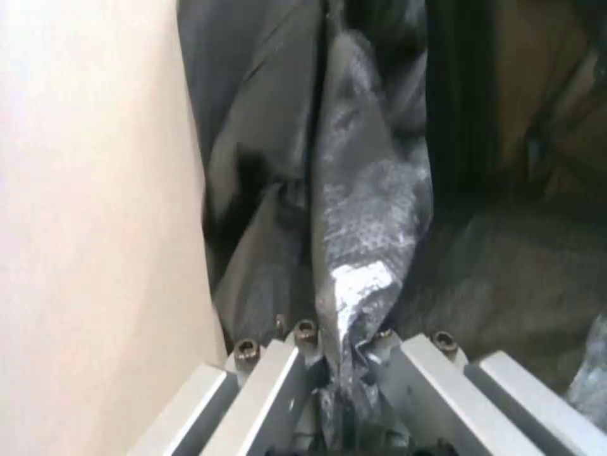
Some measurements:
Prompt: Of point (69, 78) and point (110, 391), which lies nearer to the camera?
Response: point (69, 78)

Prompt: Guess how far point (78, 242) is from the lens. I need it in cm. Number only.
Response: 23.1

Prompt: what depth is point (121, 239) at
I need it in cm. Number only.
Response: 24.1

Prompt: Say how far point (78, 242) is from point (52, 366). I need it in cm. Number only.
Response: 8.7

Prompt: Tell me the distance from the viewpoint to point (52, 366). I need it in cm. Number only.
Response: 25.0

